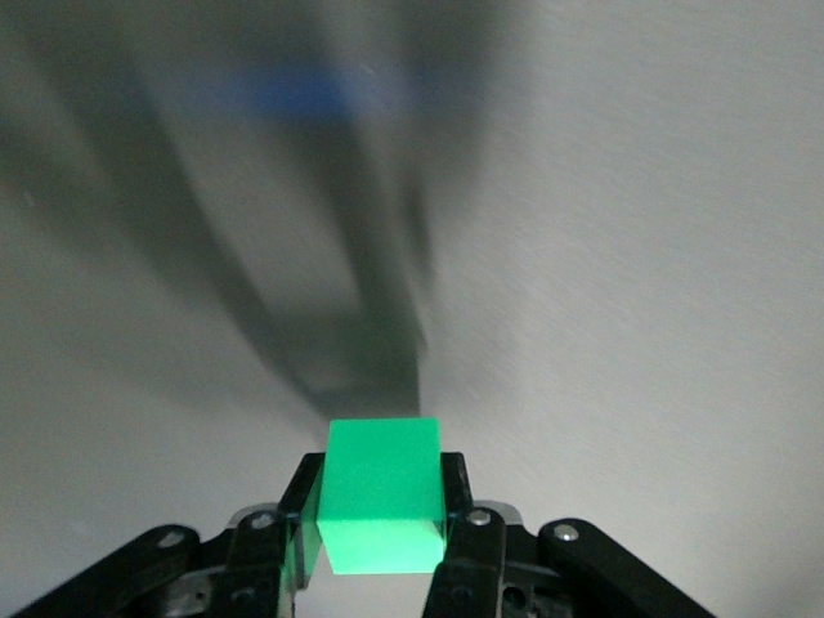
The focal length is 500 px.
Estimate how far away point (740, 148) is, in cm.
11.8
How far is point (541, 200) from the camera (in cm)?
12.6
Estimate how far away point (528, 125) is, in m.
0.113
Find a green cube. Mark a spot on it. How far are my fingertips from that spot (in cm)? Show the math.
Where the fingertips would meet: pixel (384, 503), depth ≈ 16.4 cm
Green cube: pixel (381, 492), depth ≈ 13.5 cm
Forward = object depth − fingertip depth = 13.5 − 16.4 = -2.9 cm
Right of the fingertips ≈ 0.1 cm
Down from the fingertips ≈ -1.4 cm
Distance = √(forward² + right² + down²) = √((-2.9)² + 0.1² + (-1.4)²) = 3.2 cm
